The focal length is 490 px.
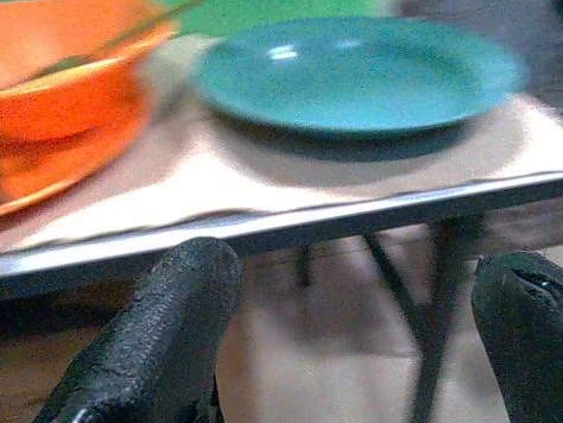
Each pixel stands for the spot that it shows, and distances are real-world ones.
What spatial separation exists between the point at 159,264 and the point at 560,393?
0.066m

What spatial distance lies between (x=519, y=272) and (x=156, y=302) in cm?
6.1

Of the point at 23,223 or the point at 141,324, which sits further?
the point at 23,223

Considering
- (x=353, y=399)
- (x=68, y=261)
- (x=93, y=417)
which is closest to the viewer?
(x=93, y=417)

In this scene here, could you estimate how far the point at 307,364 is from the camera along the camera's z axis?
0.928m

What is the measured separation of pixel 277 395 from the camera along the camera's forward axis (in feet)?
2.918

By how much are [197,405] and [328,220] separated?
20.5cm

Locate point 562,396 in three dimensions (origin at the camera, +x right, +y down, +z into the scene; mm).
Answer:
(40, 26, 65)

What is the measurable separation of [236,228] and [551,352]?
0.705 ft

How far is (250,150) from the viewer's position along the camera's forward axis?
33.0 centimetres

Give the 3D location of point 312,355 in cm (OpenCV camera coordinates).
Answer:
(6.2, 28.3, 94.0)

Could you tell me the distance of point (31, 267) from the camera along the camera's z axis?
0.255 m

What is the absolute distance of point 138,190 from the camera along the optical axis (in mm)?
303

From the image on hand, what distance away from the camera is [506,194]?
286 millimetres

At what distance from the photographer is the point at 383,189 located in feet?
0.949

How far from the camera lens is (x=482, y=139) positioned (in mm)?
326

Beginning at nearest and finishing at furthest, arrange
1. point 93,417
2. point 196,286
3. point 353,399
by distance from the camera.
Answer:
point 93,417 < point 196,286 < point 353,399

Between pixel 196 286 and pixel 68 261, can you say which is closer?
pixel 196 286

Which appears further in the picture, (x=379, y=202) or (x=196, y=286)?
(x=379, y=202)

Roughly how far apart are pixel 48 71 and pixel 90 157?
14.0 cm

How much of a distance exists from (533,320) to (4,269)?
25.5 cm

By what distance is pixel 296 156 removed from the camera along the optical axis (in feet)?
1.050

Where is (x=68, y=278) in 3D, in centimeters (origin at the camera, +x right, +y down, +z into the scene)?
(-11.1, 3.5, 26.1)
